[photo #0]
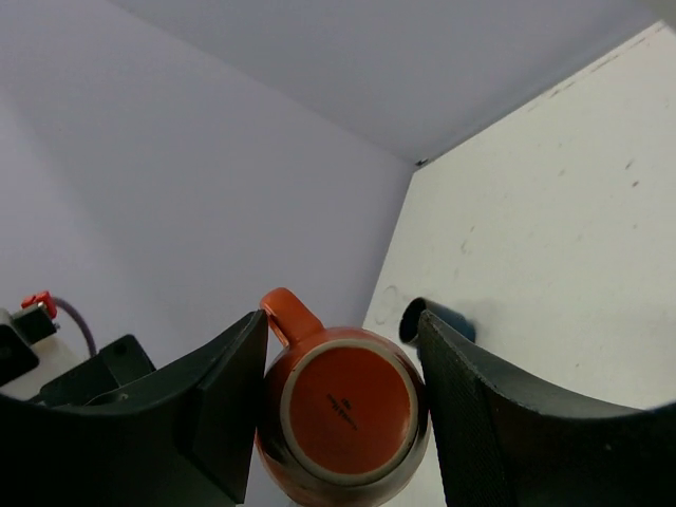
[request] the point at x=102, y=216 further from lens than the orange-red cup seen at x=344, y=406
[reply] yes
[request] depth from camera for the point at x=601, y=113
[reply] 47.2 cm
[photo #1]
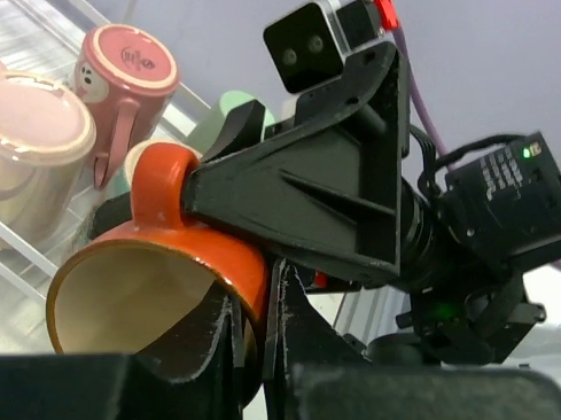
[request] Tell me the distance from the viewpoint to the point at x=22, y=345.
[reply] 36.4 cm
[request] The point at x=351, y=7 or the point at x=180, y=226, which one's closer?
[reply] the point at x=180, y=226
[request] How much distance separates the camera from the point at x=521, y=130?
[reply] 55.5 cm
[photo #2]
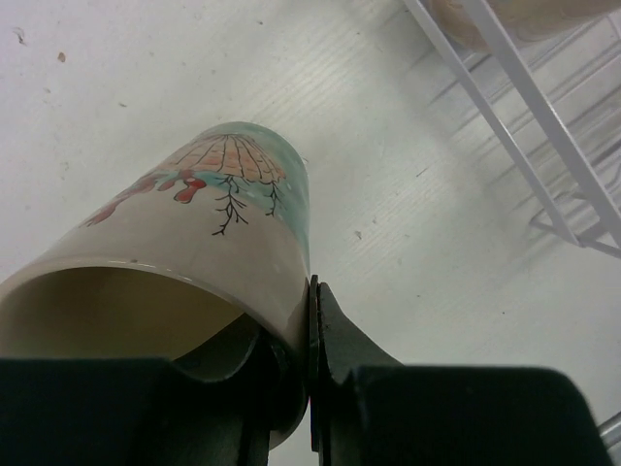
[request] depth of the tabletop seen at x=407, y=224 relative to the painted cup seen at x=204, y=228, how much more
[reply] 17.5 cm
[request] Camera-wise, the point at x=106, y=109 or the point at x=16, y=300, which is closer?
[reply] the point at x=16, y=300
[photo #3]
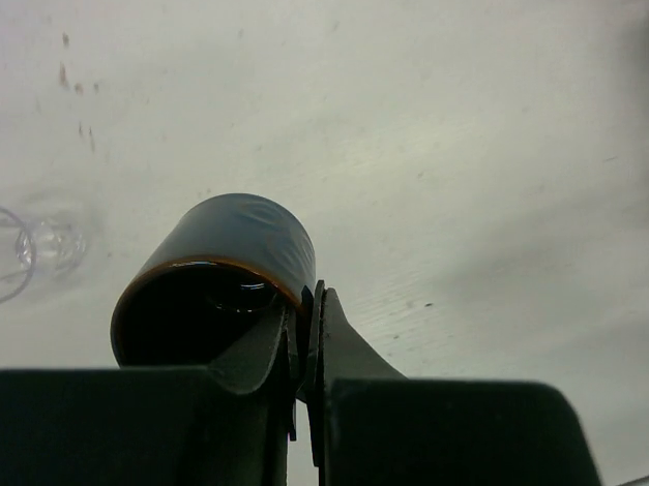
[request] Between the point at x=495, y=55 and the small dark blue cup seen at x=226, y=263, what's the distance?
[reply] 32.4 cm
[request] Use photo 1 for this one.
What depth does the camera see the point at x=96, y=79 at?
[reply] 37.3 cm
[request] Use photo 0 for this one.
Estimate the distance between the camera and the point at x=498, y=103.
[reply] 70.9 cm
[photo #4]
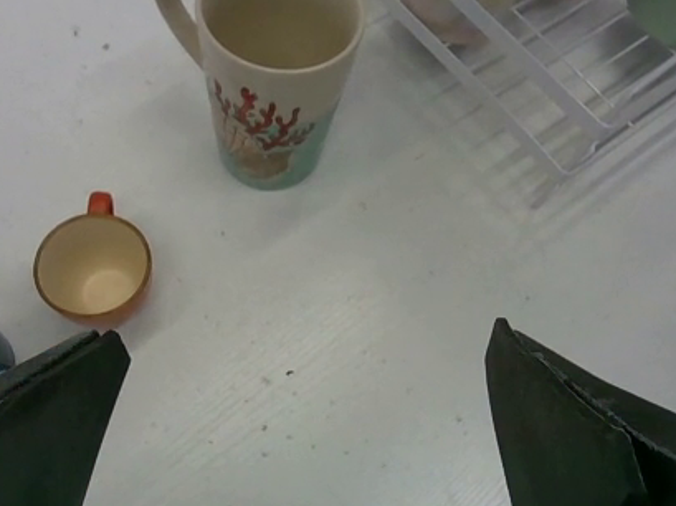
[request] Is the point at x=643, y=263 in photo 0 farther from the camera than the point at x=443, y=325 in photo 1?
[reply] yes
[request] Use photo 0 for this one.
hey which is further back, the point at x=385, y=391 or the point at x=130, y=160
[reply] the point at x=130, y=160
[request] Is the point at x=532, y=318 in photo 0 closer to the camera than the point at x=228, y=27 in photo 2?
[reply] no
